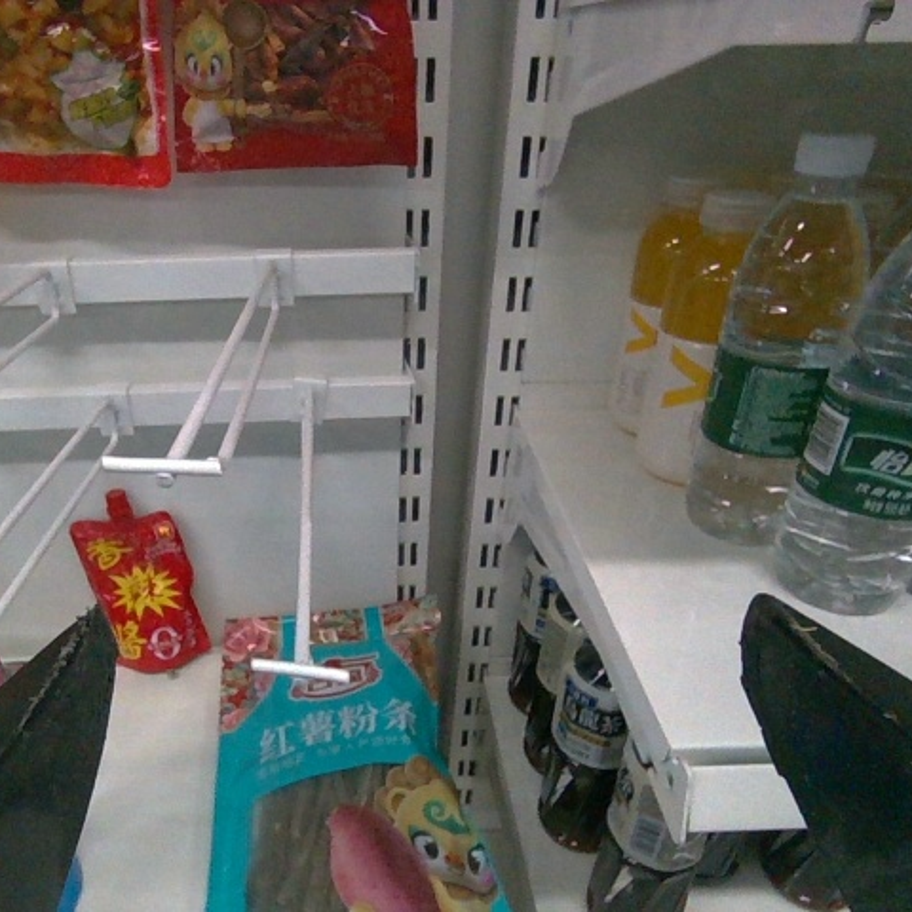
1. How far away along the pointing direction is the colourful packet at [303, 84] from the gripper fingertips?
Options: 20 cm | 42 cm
42 cm
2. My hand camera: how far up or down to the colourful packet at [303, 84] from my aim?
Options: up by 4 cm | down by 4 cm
up by 4 cm
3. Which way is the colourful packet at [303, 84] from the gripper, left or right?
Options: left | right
left
